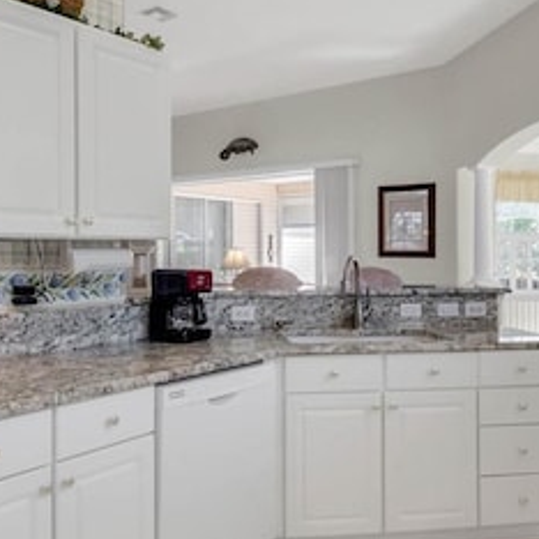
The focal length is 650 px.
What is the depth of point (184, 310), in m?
2.750
